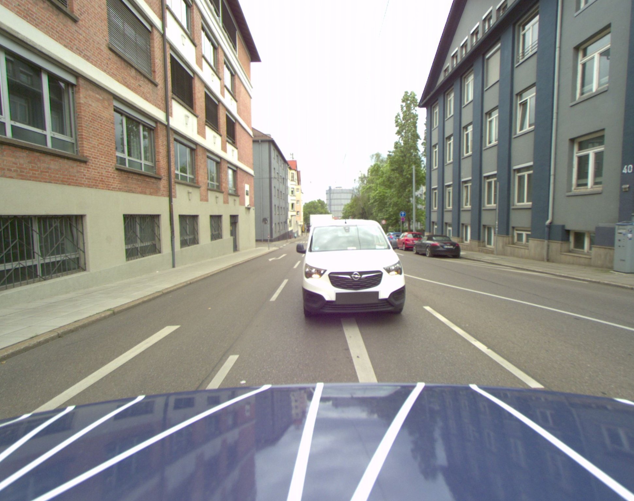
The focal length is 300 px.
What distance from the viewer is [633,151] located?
956 cm

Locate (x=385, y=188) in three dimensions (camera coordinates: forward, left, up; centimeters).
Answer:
(4856, -1123, 1021)

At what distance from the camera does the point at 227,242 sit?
20553 mm

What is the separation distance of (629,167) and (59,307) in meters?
17.0

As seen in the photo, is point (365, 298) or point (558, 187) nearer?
point (365, 298)

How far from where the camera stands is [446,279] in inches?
383

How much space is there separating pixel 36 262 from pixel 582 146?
19.9 meters

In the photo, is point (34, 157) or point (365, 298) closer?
point (365, 298)

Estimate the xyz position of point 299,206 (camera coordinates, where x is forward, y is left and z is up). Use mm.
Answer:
(77943, 4581, 11785)

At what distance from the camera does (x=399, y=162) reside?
39382 mm

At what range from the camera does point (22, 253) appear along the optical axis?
6602 millimetres

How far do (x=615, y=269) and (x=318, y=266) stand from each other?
10964 mm

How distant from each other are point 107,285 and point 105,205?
2391mm

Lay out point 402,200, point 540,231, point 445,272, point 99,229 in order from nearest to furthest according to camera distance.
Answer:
point 99,229
point 445,272
point 540,231
point 402,200

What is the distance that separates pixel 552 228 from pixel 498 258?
3.66m

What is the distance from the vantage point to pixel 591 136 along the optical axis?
11384 millimetres

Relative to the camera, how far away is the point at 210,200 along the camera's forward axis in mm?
17386

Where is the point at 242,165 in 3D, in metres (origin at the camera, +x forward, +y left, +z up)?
(24.28, 6.16, 7.00)

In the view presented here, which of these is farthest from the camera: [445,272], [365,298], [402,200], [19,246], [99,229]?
[402,200]

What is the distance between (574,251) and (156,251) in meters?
17.5

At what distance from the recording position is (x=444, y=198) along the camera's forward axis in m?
24.9

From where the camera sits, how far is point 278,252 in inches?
975

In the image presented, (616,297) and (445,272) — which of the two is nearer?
(616,297)
